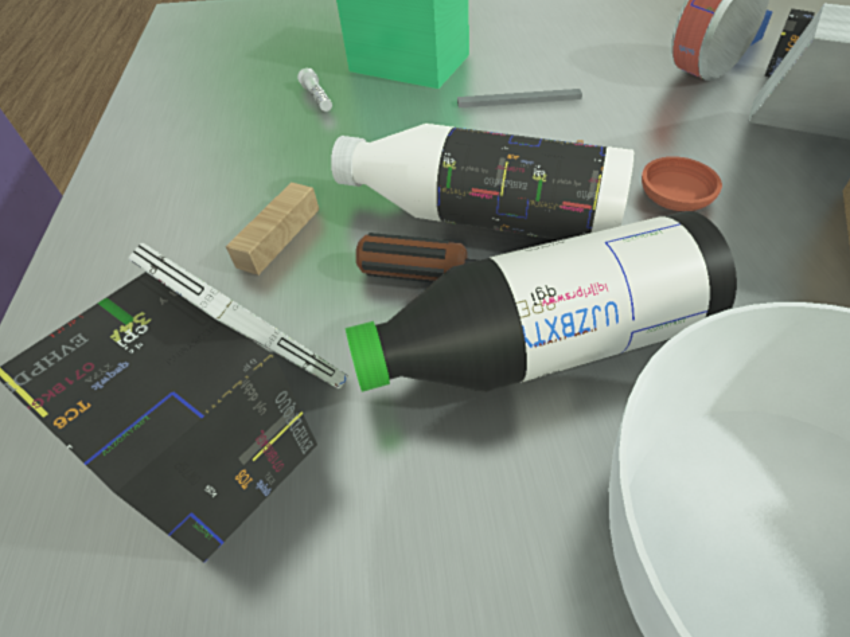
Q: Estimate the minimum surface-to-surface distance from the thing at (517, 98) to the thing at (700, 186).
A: 11 centimeters.
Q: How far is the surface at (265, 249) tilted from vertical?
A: 1°.
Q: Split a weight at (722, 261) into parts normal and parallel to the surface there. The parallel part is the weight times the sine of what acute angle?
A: 37°.
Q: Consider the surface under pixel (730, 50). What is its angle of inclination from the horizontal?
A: 90°.
